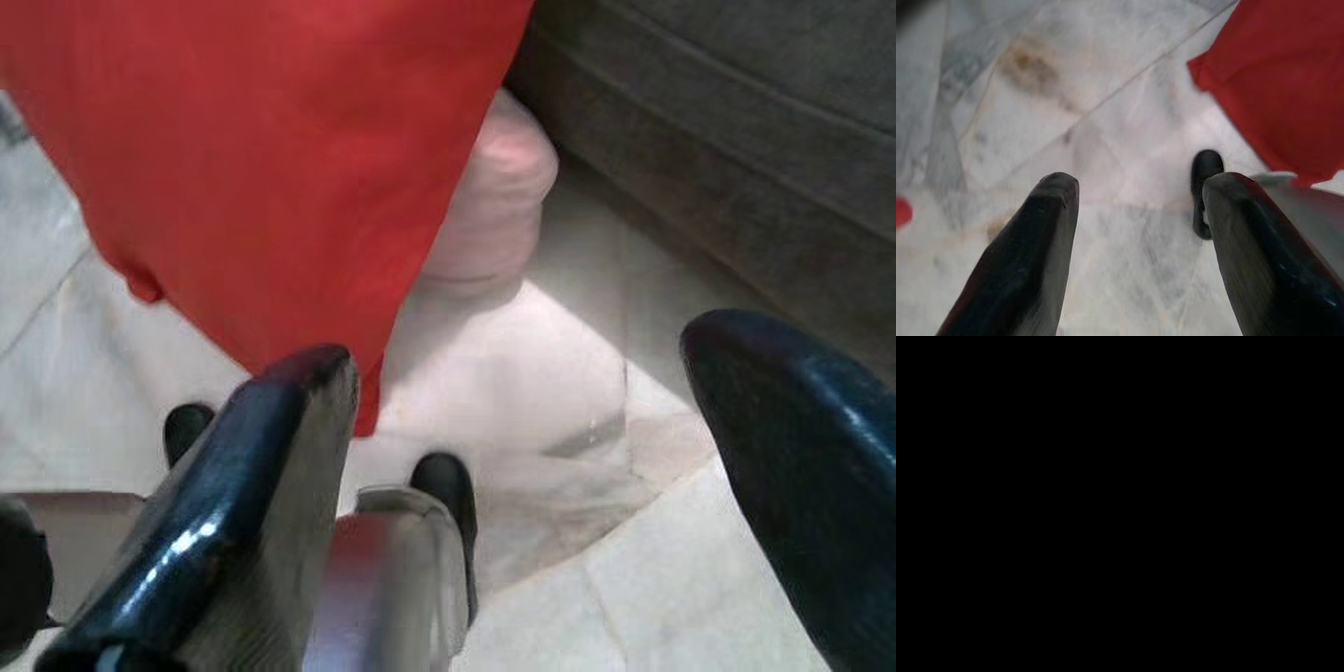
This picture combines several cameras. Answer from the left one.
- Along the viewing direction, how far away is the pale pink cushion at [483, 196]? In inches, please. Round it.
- 14 in
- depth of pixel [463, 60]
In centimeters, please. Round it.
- 23 cm
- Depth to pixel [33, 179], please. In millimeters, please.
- 691 mm
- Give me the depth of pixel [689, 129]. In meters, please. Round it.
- 0.29 m
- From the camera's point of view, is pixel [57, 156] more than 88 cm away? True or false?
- false
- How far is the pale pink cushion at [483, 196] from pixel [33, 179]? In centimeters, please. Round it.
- 64 cm
